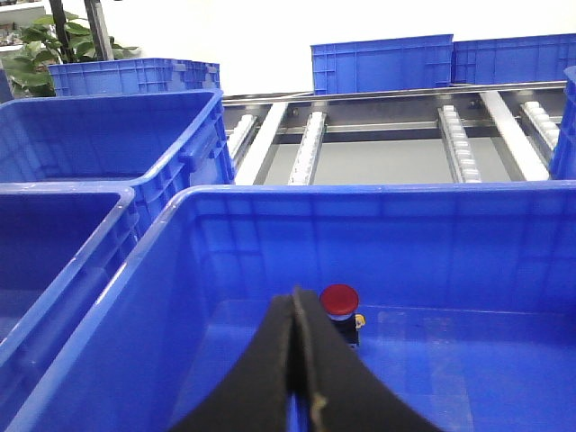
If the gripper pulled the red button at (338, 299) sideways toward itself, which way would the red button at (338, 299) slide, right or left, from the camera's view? left
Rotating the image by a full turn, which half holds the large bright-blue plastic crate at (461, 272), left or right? right
